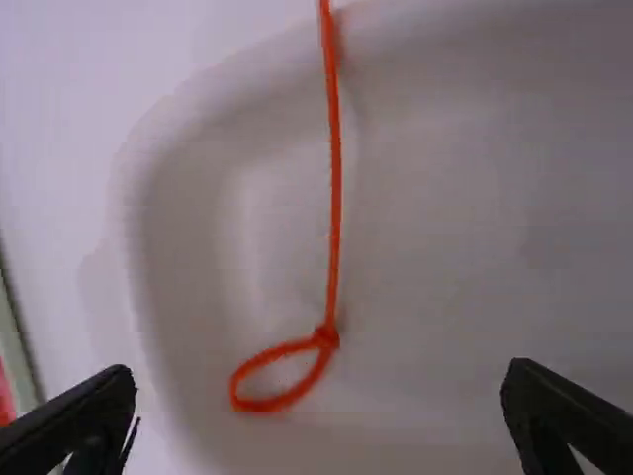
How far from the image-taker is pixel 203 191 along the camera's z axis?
0.475ft

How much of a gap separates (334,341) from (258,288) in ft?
0.125

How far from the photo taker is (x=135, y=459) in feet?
0.721

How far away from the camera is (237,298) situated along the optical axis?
16.4 cm

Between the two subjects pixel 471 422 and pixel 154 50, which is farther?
pixel 154 50

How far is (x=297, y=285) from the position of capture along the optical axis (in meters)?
0.152

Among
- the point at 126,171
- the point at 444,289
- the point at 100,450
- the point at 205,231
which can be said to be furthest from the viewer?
the point at 126,171

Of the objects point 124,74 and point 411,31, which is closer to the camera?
point 411,31

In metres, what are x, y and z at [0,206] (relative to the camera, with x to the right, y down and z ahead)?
(-0.192, -0.022, 0.232)

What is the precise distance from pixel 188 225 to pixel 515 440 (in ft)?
0.401

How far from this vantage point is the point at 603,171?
4.06 inches

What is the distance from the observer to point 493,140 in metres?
0.114

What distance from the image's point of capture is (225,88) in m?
0.152

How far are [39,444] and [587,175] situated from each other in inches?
5.40

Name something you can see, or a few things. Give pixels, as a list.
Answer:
- looped cable tie [332,247]

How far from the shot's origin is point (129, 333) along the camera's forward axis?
202mm

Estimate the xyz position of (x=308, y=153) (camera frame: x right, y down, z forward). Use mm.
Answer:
(-3, -32, 140)

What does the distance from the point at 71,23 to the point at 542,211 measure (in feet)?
0.709
